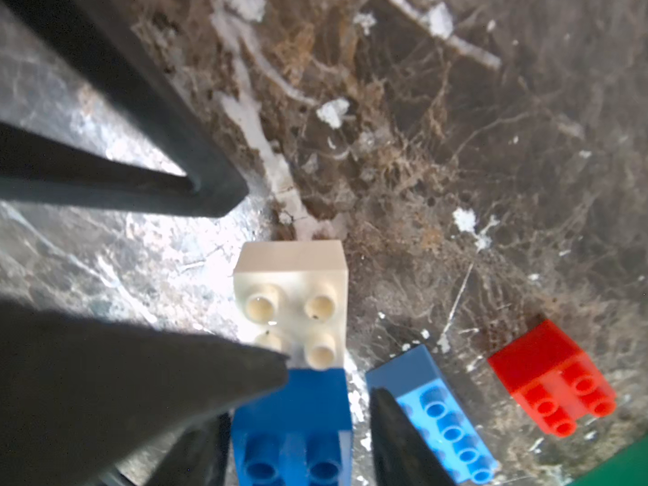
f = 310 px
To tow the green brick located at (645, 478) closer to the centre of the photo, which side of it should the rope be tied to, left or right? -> Left
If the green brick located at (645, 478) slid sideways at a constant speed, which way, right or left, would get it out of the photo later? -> Left
